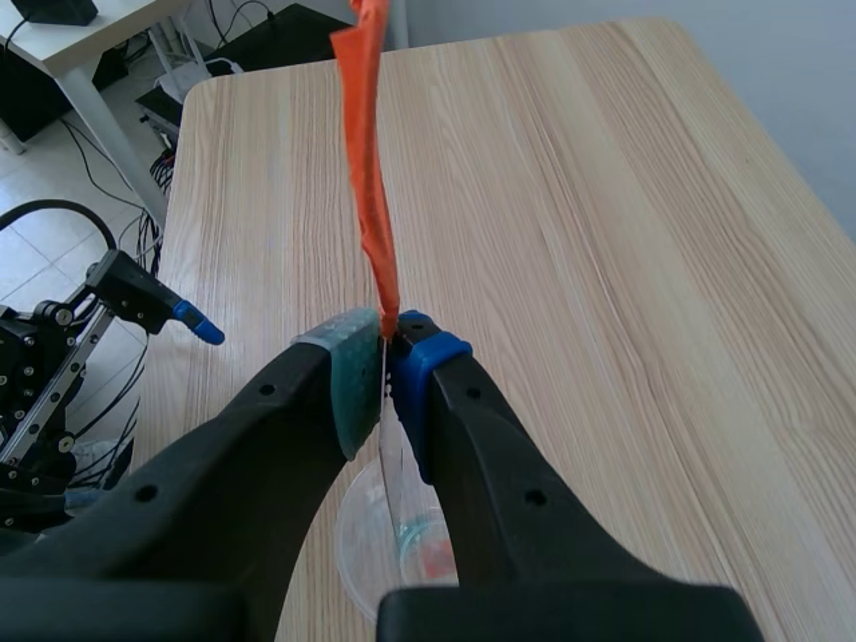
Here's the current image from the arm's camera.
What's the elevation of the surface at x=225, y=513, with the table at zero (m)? 0.294
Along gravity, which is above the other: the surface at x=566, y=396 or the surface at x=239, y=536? surface at x=239, y=536
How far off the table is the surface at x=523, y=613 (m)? 0.315
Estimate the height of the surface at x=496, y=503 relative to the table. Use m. 0.297
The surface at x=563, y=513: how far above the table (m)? 0.297
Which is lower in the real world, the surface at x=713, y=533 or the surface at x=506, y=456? surface at x=713, y=533
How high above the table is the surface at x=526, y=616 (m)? 0.315
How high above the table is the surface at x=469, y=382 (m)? 0.279
